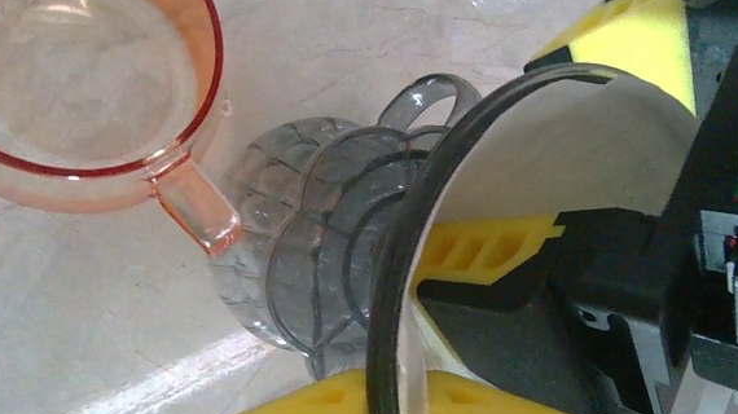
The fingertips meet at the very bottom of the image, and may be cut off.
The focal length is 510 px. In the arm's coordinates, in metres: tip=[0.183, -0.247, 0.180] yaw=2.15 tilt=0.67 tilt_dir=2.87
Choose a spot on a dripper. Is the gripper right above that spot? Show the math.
Dripper: pixel (310, 268)
Where the gripper would land: (276, 316)
Offset right in the image ~ 0.010 m
Offset up in the image ~ 0.015 m
Image right, in the arm's axes = (cos(yaw), sin(yaw)) = (cos(2.15), sin(2.15)) = (-0.547, 0.837)
Image up, in the arm's axes = (-sin(yaw), cos(yaw)) = (-0.837, -0.547)
Move = offset right * image right + offset up * image up = 0.010 * (-0.547, 0.837) + 0.015 * (-0.837, -0.547) = (-0.018, 0.000) m
Target = tip + move = (0.183, -0.247) + (-0.018, 0.000) = (0.165, -0.247) m
Distance to move = sqrt((-0.018)**2 + 0.000**2) = 0.018 m
Lined up (within 0.02 m)? 0.018 < 0.02, so yes
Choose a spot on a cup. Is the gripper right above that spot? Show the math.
Cup: pixel (102, 87)
Where the gripper would land: (276, 316)
Offset right in the image ~ -0.042 m
Offset up in the image ~ 0.081 m
Image right, in the arm's axes = (cos(yaw), sin(yaw)) = (cos(2.15), sin(2.15)) = (-0.547, 0.837)
Image up, in the arm's axes = (-sin(yaw), cos(yaw)) = (-0.837, -0.547)
Move = offset right * image right + offset up * image up = -0.042 * (-0.547, 0.837) + 0.081 * (-0.837, -0.547) = (-0.045, -0.079) m
Target = tip + move = (0.183, -0.247) + (-0.045, -0.079) = (0.138, -0.326) m
Distance to move = sqrt((-0.045)**2 + (-0.079)**2) = 0.091 m
Lined up (within 0.02 m)? 0.091 >= 0.02, so no
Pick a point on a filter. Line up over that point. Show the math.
Filter: pixel (569, 150)
Where the gripper would land: (276, 316)
Offset right in the image ~ 0.051 m
Offset up in the image ~ 0.047 m
Image right, in the arm's axes = (cos(yaw), sin(yaw)) = (cos(2.15), sin(2.15)) = (-0.547, 0.837)
Image up, in the arm's axes = (-sin(yaw), cos(yaw)) = (-0.837, -0.547)
Move = offset right * image right + offset up * image up = 0.051 * (-0.547, 0.837) + 0.047 * (-0.837, -0.547) = (-0.067, 0.017) m
Target = tip + move = (0.183, -0.247) + (-0.067, 0.017) = (0.116, -0.230) m
Distance to move = sqrt((-0.067)**2 + 0.017**2) = 0.069 m
Lined up before moving (within 0.02 m)? 0.069 >= 0.02, so no
